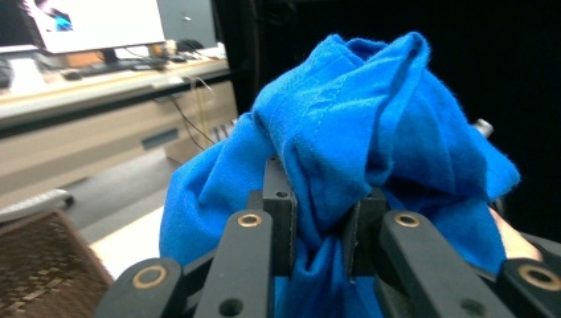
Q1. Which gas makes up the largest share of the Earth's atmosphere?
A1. Nitrogen

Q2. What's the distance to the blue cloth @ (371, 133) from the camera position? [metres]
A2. approx. 0.08 m

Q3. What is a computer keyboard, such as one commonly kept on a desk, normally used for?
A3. It is normally used for typing text and entering commands into a computer.

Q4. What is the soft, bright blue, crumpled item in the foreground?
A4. A blue cloth

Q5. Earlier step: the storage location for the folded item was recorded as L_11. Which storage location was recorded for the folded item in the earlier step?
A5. L_11

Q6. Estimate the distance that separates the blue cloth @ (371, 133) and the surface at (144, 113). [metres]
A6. approx. 1.54 m

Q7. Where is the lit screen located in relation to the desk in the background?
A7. The lit screen is on top of the desk.

